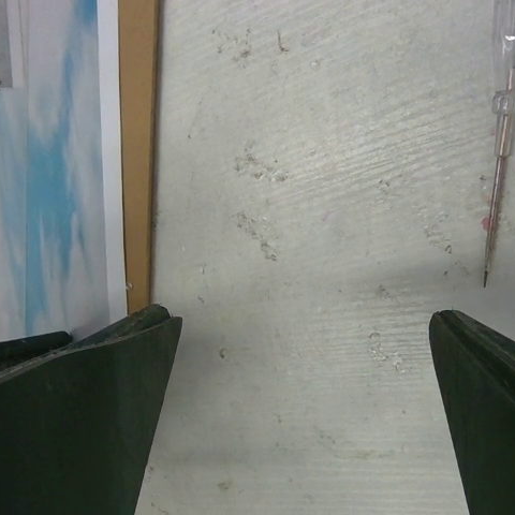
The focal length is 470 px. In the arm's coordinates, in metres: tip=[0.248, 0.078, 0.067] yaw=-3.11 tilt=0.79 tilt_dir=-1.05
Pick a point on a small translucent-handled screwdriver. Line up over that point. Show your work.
Small translucent-handled screwdriver: at (505, 54)
Where the gripper would land: (366, 272)
Offset right in the picture ≈ 0.052 m
Offset up in the picture ≈ 0.086 m
Picture right, in the arm's axes = (cos(yaw), sin(yaw)) = (cos(-3.11), sin(-3.11)) = (-1.000, -0.032)
Picture up, in the arm's axes = (-sin(yaw), cos(yaw)) = (0.032, -1.000)
Move = offset right × picture right + offset up × picture up = 0.052 × (-1.000, -0.032) + 0.086 × (0.032, -1.000) = (-0.049, -0.088) m
Target = tip + move = (0.248, 0.078) + (-0.049, -0.088) = (0.199, -0.010) m
Distance to move = √((-0.049)² + (-0.088)²) = 0.101 m
Lined up before the move (within 0.02 m)? 0.101 ≥ 0.02, so no
